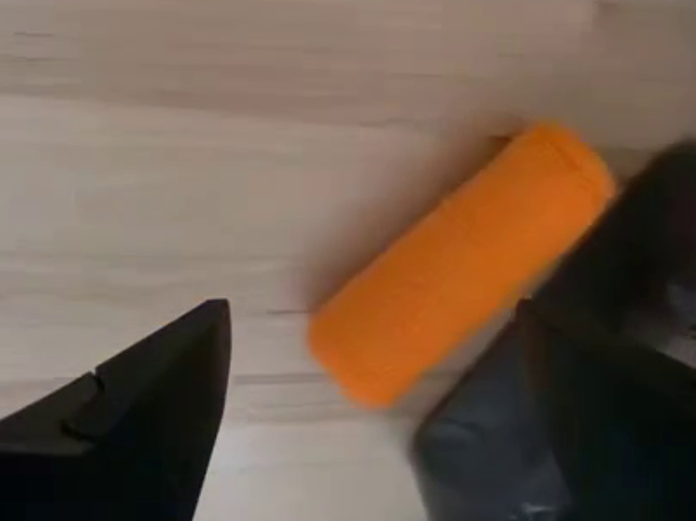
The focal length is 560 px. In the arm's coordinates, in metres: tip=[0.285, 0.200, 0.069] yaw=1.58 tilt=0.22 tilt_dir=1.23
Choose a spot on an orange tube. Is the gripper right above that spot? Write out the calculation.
Orange tube: pixel (461, 267)
Where the gripper would land: (310, 182)
Offset right in the image ≈ 0.042 m
Offset up in the image ≈ -0.021 m
Image right, in the arm's axes = (cos(yaw), sin(yaw)) = (cos(1.58), sin(1.58)) = (-0.009, 1.000)
Image up, in the arm's axes = (-sin(yaw), cos(yaw)) = (-1.000, -0.009)
Move = offset right × image right + offset up × image up = 0.042 × (-0.009, 1.000) + (-0.021) × (-1.000, -0.009) = (0.021, 0.042) m
New position = tip + move = (0.285, 0.200) + (0.021, 0.042) = (0.306, 0.242) m
Length of the move = √(0.021² + 0.042²) = 0.047 m
Lined up (within 0.02 m)? 0.047 ≥ 0.02, so no
